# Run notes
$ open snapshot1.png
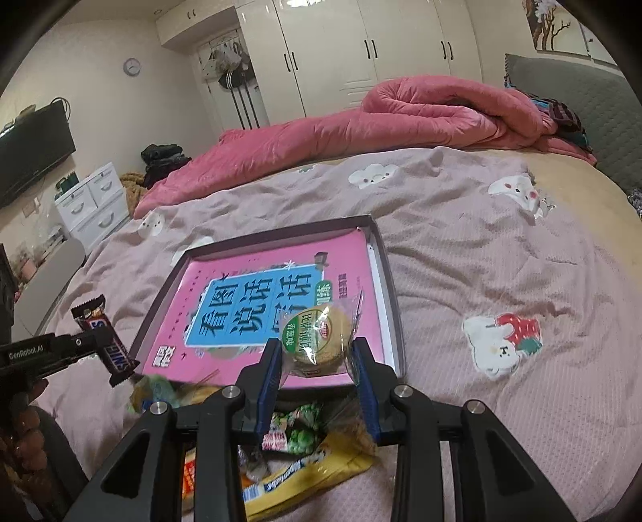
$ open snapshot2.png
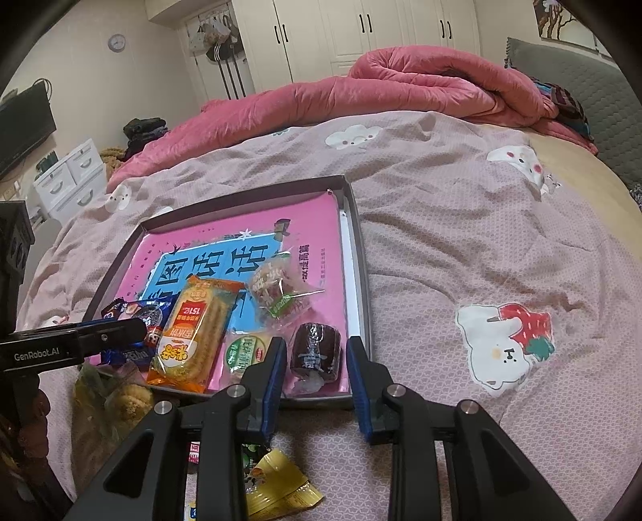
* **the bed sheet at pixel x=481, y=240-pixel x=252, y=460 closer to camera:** Pixel x=252, y=460
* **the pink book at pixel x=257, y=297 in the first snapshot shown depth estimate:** 29.0 centimetres
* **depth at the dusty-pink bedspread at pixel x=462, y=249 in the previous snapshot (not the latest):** 25.3 centimetres
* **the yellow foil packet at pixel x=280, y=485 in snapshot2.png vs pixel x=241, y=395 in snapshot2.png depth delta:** 2.0 centimetres
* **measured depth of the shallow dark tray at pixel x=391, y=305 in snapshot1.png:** 21.9 centimetres
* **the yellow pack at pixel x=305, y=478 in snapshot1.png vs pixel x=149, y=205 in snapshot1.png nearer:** The yellow pack at pixel x=305, y=478 in snapshot1.png
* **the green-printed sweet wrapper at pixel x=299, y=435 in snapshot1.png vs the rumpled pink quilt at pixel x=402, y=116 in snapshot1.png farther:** The rumpled pink quilt
